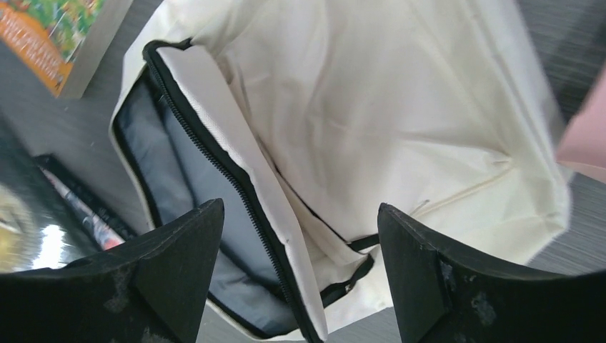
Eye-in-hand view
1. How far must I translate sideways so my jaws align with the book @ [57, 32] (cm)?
left by 27.1
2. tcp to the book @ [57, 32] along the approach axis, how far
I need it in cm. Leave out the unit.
25.1
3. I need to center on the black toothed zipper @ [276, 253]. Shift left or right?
left
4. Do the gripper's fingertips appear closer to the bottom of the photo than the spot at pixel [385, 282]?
no
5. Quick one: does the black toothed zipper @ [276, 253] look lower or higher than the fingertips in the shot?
lower
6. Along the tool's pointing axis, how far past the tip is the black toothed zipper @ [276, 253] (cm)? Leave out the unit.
0.7
